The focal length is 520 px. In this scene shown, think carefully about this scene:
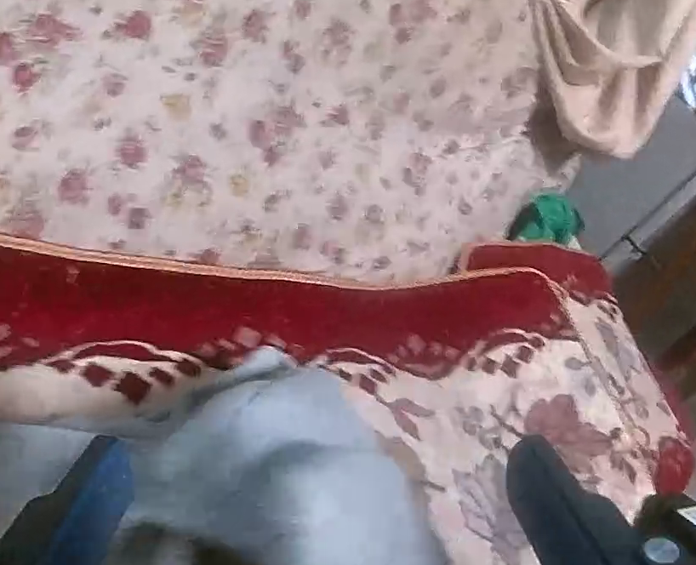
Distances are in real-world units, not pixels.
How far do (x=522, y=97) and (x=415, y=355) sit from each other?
44.0cm

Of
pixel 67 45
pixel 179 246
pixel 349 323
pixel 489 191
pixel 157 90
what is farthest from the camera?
pixel 489 191

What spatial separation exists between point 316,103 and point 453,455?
41.8 centimetres

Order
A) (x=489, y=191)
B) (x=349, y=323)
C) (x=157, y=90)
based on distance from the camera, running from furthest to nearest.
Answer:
(x=489, y=191) > (x=349, y=323) > (x=157, y=90)

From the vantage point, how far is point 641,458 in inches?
26.27

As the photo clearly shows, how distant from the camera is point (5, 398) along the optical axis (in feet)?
0.979

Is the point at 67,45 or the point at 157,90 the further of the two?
the point at 157,90

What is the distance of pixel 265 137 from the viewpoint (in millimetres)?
502

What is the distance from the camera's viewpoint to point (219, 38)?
0.426 m

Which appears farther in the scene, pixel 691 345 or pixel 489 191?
pixel 691 345

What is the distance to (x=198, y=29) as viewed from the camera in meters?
0.410

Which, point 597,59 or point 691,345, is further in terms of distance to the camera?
point 691,345

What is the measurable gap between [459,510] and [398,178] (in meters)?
0.416

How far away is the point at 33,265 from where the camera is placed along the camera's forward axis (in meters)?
0.371

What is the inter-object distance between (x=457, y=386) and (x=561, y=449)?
17.7 centimetres

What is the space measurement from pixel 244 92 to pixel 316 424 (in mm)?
323

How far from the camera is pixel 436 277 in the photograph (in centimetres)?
78.2

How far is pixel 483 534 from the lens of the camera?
491mm

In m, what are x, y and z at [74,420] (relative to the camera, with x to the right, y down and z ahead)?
(-0.191, 0.097, 0.322)

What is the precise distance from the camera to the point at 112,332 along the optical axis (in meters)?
0.417

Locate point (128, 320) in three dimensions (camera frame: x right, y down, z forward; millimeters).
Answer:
(-196, 33, 437)

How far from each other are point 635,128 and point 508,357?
47.4 centimetres

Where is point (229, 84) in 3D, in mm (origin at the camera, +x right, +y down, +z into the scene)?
(-108, -184, 452)
